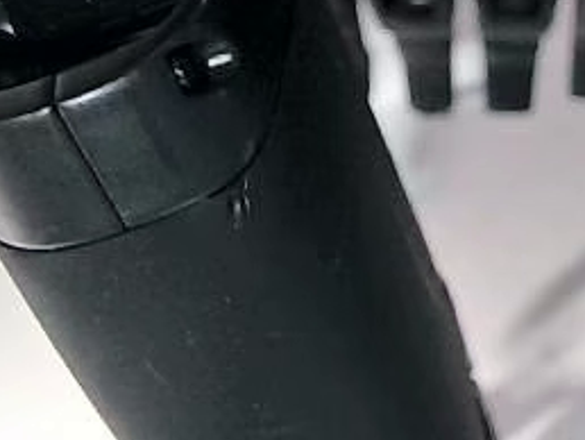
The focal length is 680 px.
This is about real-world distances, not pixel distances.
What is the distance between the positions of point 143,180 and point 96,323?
0.052 ft

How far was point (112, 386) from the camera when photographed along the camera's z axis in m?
0.073

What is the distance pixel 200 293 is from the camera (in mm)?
68

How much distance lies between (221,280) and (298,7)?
2.7 centimetres

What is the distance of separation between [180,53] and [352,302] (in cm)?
3.1

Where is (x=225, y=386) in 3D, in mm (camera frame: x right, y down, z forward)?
(-6, 17, 72)

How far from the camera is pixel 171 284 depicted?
67 mm

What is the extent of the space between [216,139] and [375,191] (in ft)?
0.065

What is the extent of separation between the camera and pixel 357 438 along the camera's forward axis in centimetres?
7.7

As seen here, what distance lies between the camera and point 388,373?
7.8cm

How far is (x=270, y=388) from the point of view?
0.073 m

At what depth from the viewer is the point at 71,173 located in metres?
0.063

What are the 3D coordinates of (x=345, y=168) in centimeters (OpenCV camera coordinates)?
(0.6, -0.5, 7.0)

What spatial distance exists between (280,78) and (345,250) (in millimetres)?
19

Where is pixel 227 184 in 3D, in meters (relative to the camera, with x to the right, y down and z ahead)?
(-0.006, -0.003, 0.064)

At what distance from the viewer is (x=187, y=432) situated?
74mm

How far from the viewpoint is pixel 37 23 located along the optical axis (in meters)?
0.064

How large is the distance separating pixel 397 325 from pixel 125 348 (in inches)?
1.14
